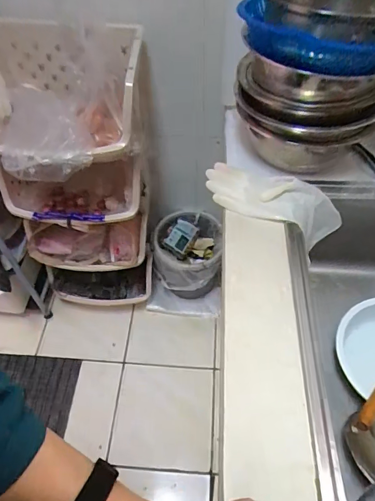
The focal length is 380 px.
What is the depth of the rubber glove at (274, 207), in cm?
72.0
